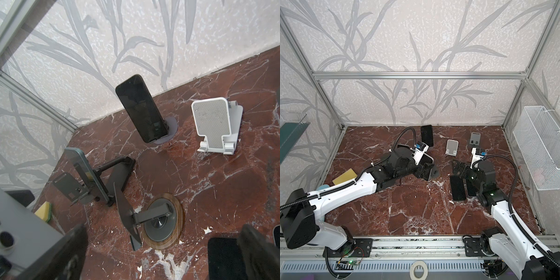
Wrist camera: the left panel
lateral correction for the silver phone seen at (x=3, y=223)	left
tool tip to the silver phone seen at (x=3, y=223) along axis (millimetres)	37
